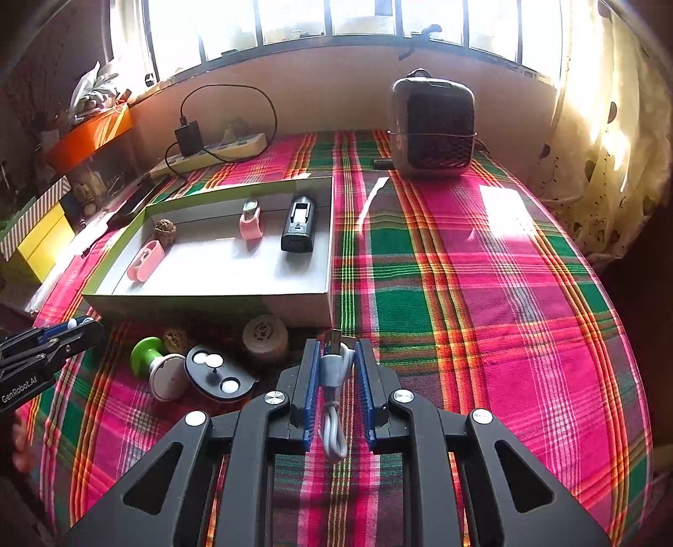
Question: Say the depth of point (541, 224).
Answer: about 9.3 in

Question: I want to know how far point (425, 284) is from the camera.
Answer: about 7.4 in

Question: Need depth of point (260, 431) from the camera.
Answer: about 2.4 in

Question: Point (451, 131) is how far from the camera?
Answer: about 10.0 in

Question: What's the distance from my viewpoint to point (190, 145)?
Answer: about 16.0 in

